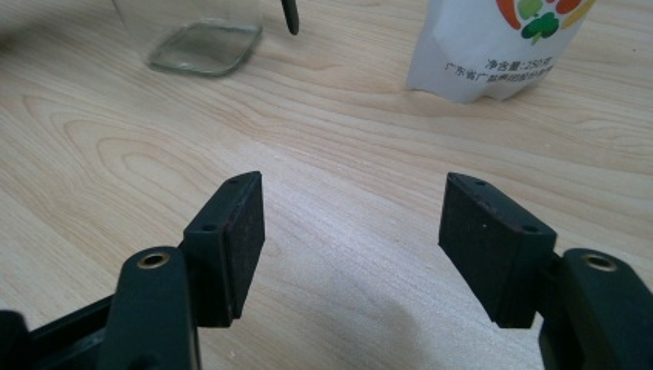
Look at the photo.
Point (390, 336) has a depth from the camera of 0.12 metres.
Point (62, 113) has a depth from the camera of 0.20 metres.
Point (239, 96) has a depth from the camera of 0.20 metres.
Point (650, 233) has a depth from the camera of 0.14 metres.
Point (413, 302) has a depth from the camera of 0.13 metres.
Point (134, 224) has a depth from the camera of 0.15 metres.
